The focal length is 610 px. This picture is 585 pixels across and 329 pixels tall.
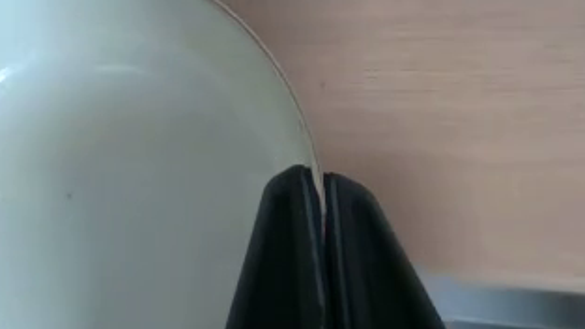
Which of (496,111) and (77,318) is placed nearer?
(77,318)

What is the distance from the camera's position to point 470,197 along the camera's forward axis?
0.696 feet

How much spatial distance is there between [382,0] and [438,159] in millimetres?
67

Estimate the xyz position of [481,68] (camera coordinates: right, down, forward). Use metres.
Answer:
(0.067, -0.034, 0.226)

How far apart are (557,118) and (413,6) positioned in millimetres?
67

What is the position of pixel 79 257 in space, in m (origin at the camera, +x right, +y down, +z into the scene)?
(-0.055, 0.024, 0.156)

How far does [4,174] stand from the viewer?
164 millimetres

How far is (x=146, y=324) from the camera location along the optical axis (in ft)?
0.484

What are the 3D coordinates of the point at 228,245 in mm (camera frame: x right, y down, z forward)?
(-16, 20, 147)

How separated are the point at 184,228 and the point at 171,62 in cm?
4.2

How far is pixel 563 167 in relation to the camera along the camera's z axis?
210 mm

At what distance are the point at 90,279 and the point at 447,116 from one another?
13.5 centimetres

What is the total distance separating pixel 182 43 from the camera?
0.503 ft

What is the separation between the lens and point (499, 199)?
0.210 meters

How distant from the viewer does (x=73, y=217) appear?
0.159m

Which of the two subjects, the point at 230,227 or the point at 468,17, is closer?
the point at 230,227

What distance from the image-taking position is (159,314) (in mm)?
147

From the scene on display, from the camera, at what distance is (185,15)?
0.486 ft

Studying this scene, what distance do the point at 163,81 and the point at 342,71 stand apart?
0.093 m

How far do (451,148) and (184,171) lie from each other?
105 mm

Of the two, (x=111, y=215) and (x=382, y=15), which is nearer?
(x=111, y=215)
